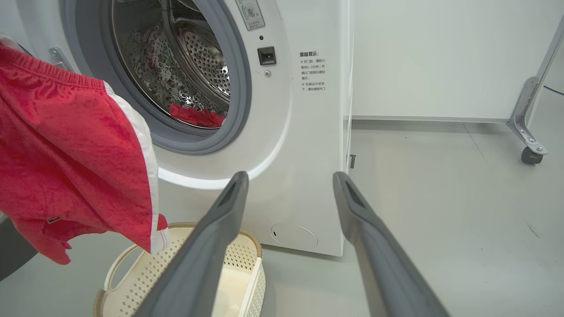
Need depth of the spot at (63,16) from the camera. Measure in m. Its depth is about 0.297 metres.
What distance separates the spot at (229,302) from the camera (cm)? That's 43.3 centimetres.
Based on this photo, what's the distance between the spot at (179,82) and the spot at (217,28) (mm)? ~447 millimetres
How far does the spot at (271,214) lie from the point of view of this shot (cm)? Its depth is about 42.3 centimetres.
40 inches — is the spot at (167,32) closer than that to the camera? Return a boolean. True
